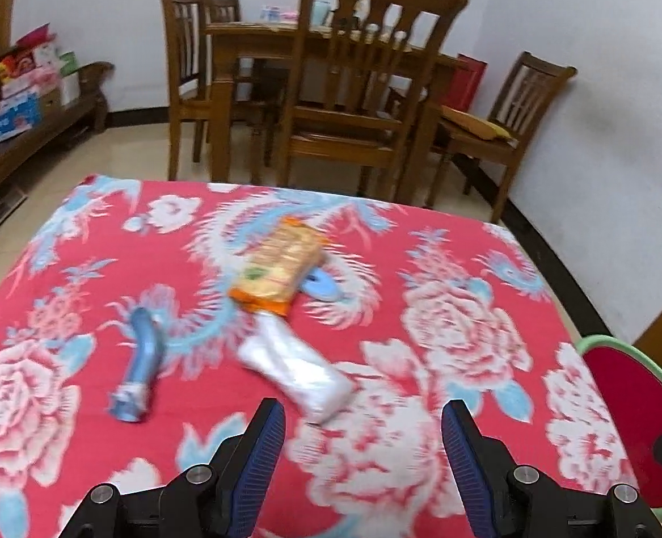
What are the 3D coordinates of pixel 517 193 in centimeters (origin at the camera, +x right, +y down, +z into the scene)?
(95.9, -42.2, 162.2)

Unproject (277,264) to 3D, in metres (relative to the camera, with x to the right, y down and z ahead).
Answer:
(-0.041, -0.004, 0.264)

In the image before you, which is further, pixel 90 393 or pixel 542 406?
pixel 542 406

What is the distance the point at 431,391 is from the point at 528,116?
1605 millimetres

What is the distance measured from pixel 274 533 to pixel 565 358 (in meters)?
0.288

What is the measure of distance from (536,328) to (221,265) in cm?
29.7

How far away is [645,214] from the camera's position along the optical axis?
0.856 metres

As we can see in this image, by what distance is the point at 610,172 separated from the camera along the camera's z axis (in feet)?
3.348

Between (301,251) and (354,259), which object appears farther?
(354,259)

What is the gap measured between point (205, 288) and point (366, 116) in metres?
0.845

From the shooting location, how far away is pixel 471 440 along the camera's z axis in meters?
0.085

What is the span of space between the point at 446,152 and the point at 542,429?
1.355 metres

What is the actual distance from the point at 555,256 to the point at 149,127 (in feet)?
8.586

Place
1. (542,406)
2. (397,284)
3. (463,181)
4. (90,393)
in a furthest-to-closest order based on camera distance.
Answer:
(463,181), (397,284), (542,406), (90,393)

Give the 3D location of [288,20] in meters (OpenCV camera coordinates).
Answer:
(-0.240, -1.232, 1.399)

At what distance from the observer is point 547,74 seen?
48.17 inches

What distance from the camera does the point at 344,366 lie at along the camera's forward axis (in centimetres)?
23.0

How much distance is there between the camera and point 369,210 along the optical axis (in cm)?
40.4

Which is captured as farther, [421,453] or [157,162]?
[157,162]

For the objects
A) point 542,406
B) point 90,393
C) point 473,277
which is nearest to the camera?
point 90,393

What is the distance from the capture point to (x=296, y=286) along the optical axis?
26.7 centimetres

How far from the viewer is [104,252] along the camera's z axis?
28.1 cm

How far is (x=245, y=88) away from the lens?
1976 millimetres
